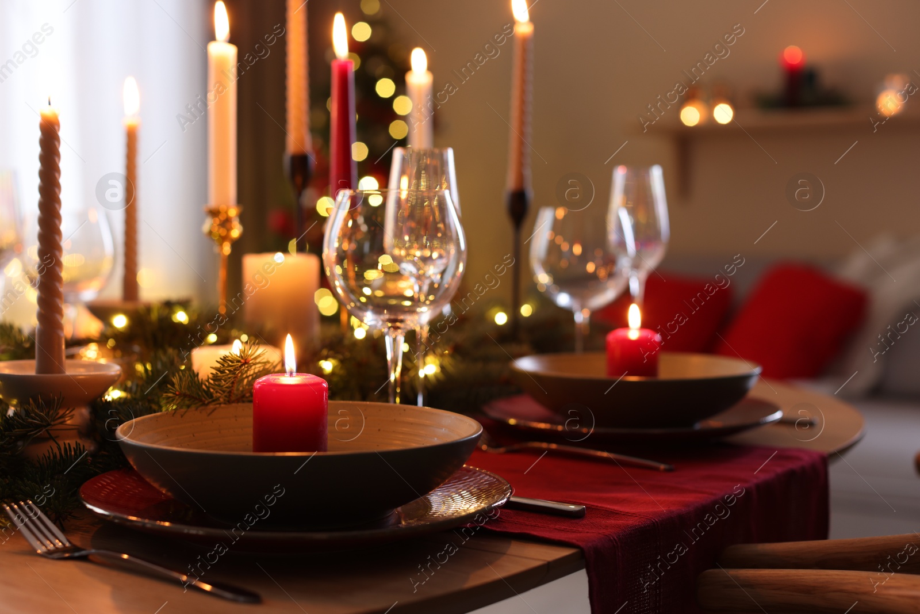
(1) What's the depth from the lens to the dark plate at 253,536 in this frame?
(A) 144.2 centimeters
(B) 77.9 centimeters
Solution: B
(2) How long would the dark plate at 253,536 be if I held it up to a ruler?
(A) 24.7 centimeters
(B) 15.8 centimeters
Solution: A
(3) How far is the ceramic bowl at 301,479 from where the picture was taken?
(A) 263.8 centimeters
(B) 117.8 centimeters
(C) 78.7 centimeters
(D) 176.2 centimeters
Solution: C
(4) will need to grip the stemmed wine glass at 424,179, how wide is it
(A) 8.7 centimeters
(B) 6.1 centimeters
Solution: B
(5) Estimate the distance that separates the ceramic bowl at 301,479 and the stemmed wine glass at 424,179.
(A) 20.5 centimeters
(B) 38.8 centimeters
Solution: B
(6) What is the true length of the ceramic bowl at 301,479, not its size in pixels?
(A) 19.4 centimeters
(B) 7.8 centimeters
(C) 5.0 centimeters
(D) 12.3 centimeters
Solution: A
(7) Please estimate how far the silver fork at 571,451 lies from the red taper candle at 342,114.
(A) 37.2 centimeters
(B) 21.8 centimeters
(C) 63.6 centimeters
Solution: A
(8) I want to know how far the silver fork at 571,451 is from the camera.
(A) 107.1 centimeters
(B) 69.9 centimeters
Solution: A
